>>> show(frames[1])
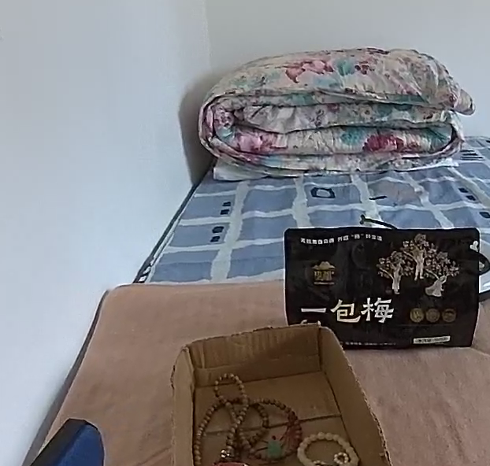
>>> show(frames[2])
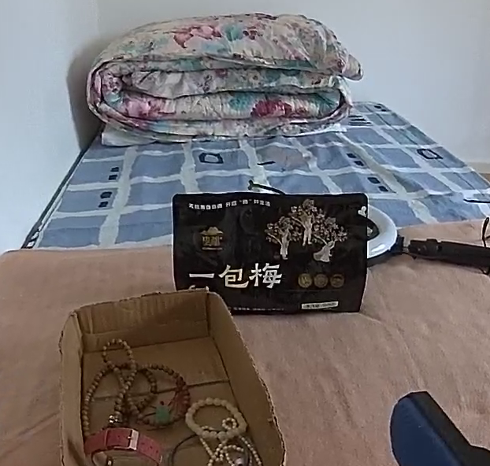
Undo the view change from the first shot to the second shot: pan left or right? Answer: left
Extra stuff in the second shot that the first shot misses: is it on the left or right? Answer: right
